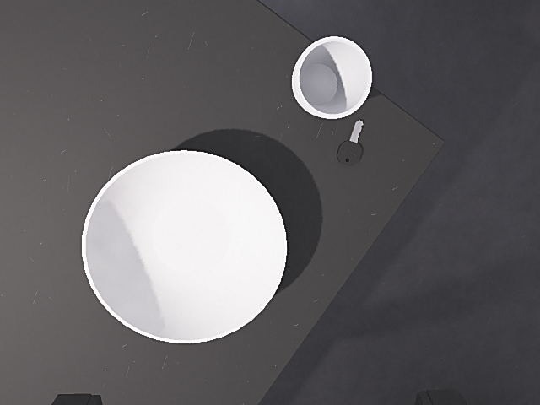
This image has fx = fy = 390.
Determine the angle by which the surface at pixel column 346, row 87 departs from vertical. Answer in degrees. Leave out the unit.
13
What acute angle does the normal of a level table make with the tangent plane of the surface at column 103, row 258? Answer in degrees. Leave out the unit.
33
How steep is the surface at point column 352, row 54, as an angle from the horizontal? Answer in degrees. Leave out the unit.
86
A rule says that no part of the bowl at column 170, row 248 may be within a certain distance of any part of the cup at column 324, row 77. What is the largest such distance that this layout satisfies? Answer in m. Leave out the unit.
0.075
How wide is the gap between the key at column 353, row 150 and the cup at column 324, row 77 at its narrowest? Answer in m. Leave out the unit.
0.032
